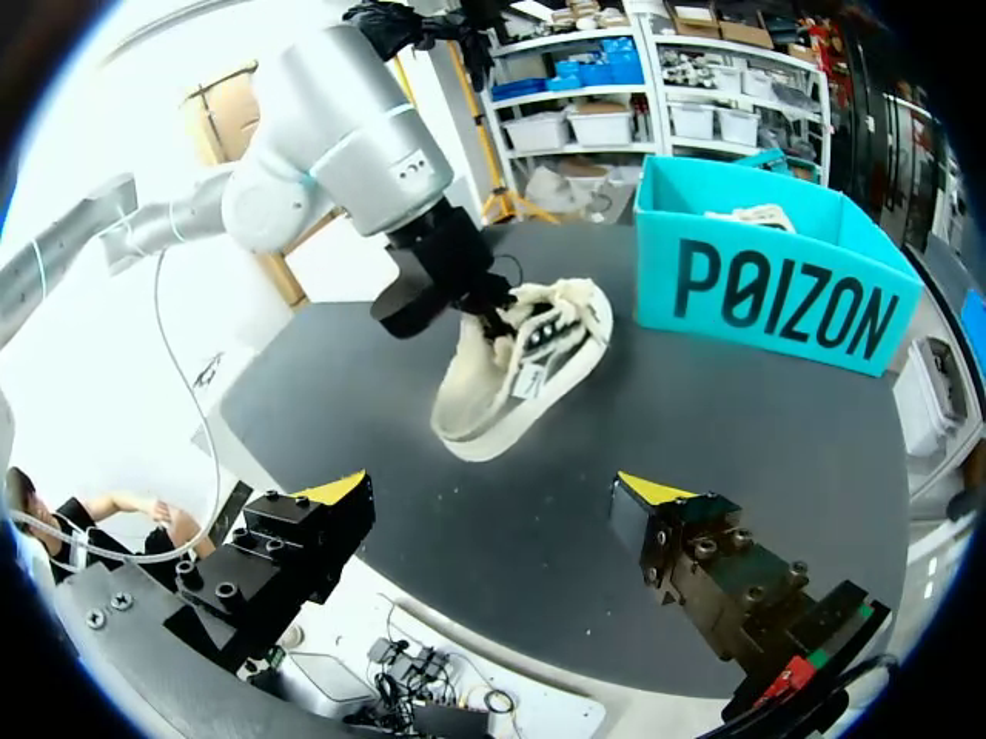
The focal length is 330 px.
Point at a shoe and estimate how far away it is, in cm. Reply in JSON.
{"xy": [487, 396], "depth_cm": 34.0}
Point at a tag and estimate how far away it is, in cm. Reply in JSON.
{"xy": [532, 376], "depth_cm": 31.2}
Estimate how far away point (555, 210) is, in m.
2.333
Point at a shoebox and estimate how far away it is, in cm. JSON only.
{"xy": [764, 296], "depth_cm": 25.5}
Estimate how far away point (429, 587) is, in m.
0.236
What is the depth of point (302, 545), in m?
0.061
